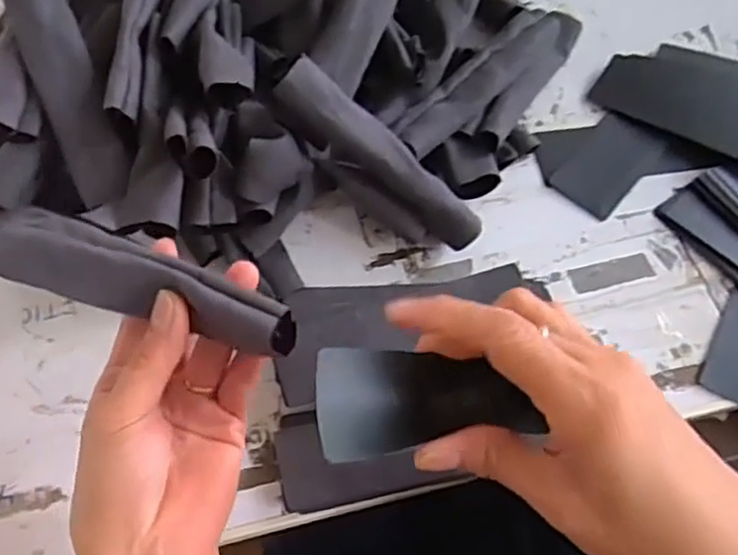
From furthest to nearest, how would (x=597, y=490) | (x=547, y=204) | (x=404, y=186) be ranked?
(x=547, y=204), (x=404, y=186), (x=597, y=490)

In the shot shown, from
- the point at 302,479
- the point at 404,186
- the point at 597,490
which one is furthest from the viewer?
the point at 404,186

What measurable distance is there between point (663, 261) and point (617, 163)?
0.075 meters

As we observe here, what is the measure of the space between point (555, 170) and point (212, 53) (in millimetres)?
237

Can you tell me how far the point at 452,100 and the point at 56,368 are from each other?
303 mm

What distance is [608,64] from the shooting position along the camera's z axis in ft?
1.692

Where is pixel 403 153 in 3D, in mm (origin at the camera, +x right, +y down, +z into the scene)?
(20, -74, 416)

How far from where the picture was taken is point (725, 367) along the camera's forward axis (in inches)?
16.68

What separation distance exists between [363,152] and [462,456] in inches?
7.79

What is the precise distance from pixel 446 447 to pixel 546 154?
269 mm

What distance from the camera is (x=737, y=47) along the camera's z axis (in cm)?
52.9

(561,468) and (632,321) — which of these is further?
(632,321)

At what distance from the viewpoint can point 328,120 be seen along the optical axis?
402 mm

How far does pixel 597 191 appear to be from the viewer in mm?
469

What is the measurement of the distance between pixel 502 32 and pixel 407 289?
0.211 metres

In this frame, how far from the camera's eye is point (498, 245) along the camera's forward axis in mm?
450

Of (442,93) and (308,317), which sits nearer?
(308,317)

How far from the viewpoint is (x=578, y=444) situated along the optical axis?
10.10 inches

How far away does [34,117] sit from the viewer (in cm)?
40.1

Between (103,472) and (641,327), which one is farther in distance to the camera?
(641,327)

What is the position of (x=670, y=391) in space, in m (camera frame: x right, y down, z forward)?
(0.171, 0.065, 0.415)

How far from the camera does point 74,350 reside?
41.2 cm

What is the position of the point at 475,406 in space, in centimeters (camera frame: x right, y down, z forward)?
(4.6, 5.6, 30.7)
